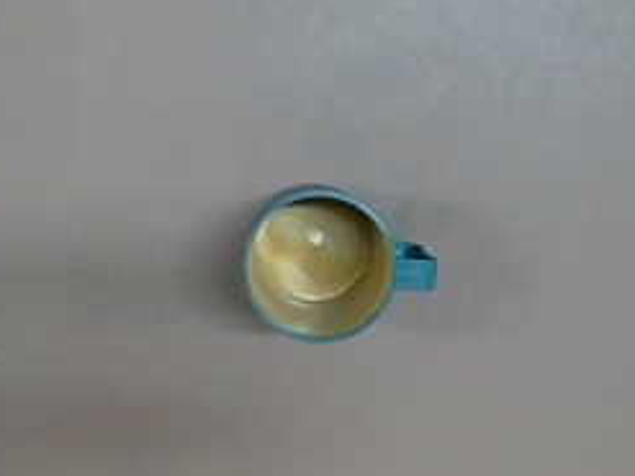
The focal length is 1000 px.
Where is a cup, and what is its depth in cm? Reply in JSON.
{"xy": [322, 261], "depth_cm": 60.7}
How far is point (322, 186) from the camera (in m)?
0.592
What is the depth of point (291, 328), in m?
0.588
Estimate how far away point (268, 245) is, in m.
0.607
